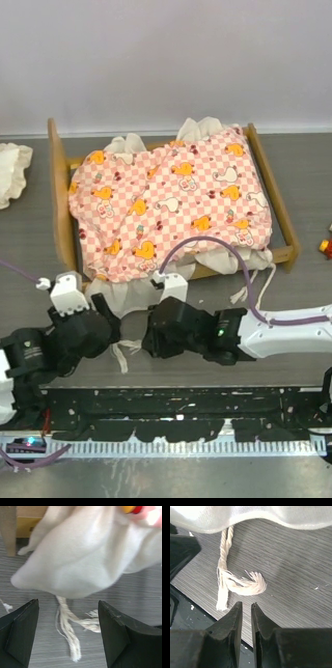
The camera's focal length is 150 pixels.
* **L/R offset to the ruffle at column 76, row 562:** Right 0.7 centimeters.
